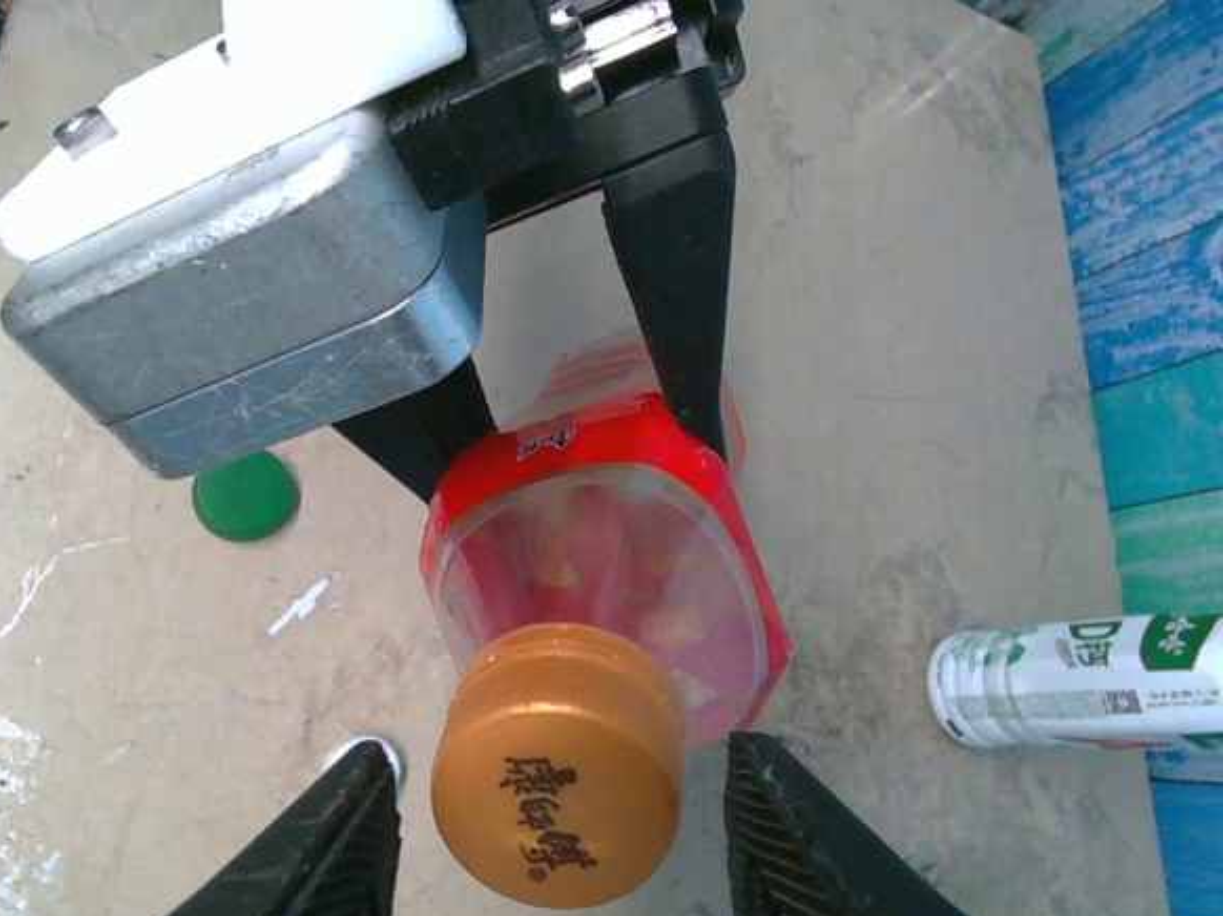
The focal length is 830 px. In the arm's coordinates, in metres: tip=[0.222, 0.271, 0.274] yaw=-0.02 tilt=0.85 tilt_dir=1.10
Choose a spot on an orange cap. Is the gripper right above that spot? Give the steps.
Orange cap: pixel (555, 780)
Spot straight below the gripper: (563, 780)
Error right in the picture ≈ -0.003 m
Error up in the picture ≈ 0.001 m
Picture right, in the arm's axes = (cos(yaw), sin(yaw)) = (cos(-0.02), sin(-0.02)) = (1.000, -0.020)
Picture up, in the arm's axes = (-sin(yaw), cos(yaw)) = (0.020, 1.000)
Move = error right * picture right + error up * picture up = -0.003 * (1.000, -0.020) + 0.001 * (0.020, 1.000) = (-0.003, 0.001) m
Goal = tip + move = (0.222, 0.271) + (-0.003, 0.001) = (0.219, 0.272) m
Distance to move = sqrt((-0.003)^2 + 0.001^2) = 0.003 m
Lined up (within 0.02 m)? 0.003 < 0.02, so yes
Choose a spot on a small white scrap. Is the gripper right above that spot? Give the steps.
Small white scrap: pixel (301, 606)
Spot straight below the gripper: (563, 780)
Error right in the picture ≈ 0.008 m, ignoring height (the point only appears left of the landing spot because of the viewpoint)
Error up in the picture ≈ 0.054 m
Picture right, in the arm's axes = (cos(yaw), sin(yaw)) = (cos(-0.02), sin(-0.02)) = (1.000, -0.020)
Picture up, in the arm's axes = (-sin(yaw), cos(yaw)) = (0.020, 1.000)
Move = error right * picture right + error up * picture up = 0.008 * (1.000, -0.020) + 0.054 * (0.020, 1.000) = (0.009, 0.054) m
Goal = tip + move = (0.222, 0.271) + (0.009, 0.054) = (0.231, 0.325) m
Distance to move = sqrt(0.009^2 + 0.054^2) = 0.055 m
Lined up (within 0.02 m)? 0.055 >= 0.02, so no
